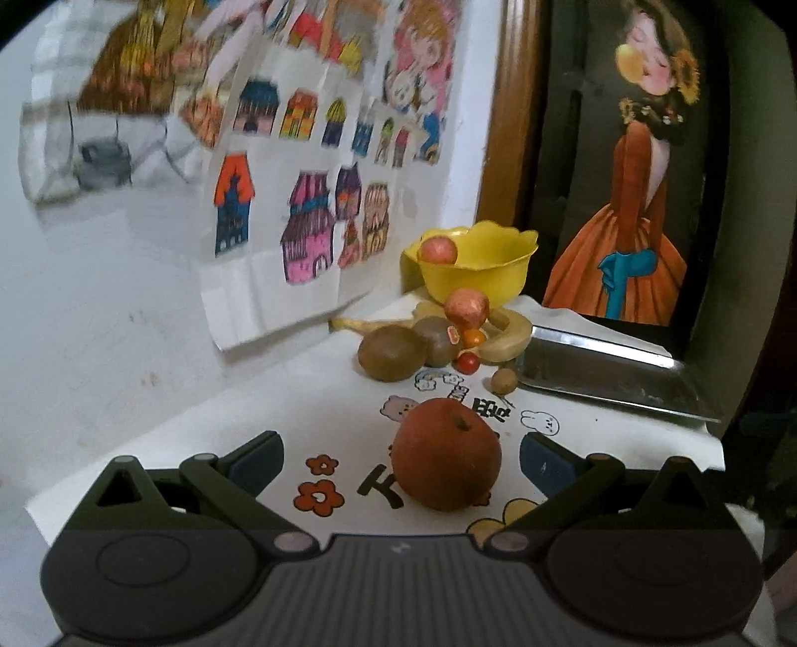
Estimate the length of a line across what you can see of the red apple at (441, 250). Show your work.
Actual size ≈ 6.2 cm
Edge pixels: (419, 250), (457, 250)
Apparent size = 457 - 419 = 38 px
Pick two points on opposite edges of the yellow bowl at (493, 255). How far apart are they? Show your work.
Actual size ≈ 19.0 cm
Edge pixels: (408, 257), (528, 267)
Apparent size = √((528 - 408)² + (267 - 257)²) = 120 px
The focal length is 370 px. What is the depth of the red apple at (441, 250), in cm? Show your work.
Depth = focal length × actual size / apparent size = 370 × 6.2 / 38 = 60.4 cm
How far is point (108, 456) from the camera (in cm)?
18.8
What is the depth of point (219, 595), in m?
0.04
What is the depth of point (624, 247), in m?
0.94
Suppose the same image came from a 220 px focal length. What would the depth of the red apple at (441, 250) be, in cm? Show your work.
Depth = focal length × actual size / apparent size = 220 × 6.2 / 38 = 35.9 cm
